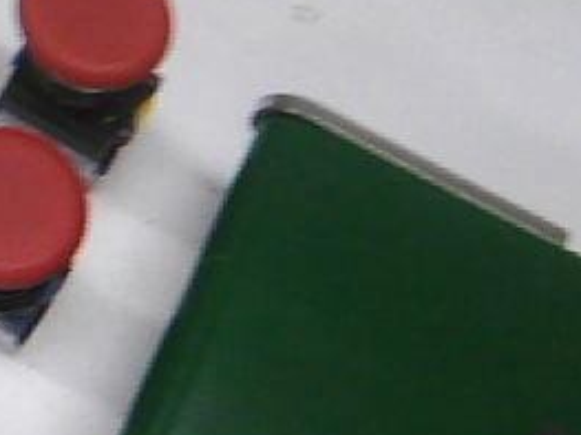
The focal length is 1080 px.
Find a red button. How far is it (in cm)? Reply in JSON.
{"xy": [96, 18], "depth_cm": 25.5}
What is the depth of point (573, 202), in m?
0.351
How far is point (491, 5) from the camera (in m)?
0.367
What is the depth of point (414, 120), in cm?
34.8
